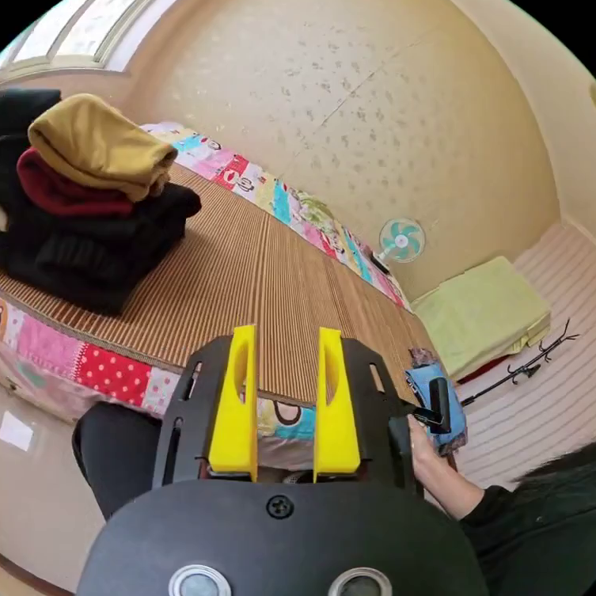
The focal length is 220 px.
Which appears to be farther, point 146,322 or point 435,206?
point 435,206

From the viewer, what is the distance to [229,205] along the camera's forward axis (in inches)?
34.67

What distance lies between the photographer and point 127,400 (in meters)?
0.28

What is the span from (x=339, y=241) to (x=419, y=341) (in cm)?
85.1

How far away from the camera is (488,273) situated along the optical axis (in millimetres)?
1969

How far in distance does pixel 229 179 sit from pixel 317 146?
2.666ft

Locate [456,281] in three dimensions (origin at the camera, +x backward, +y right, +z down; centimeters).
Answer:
(-220.6, 180.1, -24.8)

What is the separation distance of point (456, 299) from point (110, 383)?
2.76 m

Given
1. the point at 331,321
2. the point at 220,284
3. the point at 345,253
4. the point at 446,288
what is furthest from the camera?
the point at 446,288

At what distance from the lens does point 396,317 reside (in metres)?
1.26

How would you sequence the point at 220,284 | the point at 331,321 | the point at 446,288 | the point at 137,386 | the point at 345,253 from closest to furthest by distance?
the point at 137,386 < the point at 220,284 < the point at 331,321 < the point at 345,253 < the point at 446,288

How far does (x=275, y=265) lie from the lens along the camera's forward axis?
2.564ft

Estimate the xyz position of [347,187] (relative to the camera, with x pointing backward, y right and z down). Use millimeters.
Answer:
(-1685, 390, -890)

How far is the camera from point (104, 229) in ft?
0.90

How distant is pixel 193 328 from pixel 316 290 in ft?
1.75

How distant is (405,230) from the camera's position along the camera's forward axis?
64.51 inches

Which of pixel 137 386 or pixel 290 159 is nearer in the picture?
pixel 137 386

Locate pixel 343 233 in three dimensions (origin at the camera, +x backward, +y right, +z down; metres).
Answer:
(-1.753, 0.365, -0.517)

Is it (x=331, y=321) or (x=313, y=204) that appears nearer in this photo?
(x=331, y=321)

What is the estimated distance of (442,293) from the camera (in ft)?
7.47

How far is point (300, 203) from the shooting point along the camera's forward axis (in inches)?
60.45

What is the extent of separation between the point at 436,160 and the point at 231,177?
163.8cm

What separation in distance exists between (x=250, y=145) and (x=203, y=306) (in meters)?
1.50
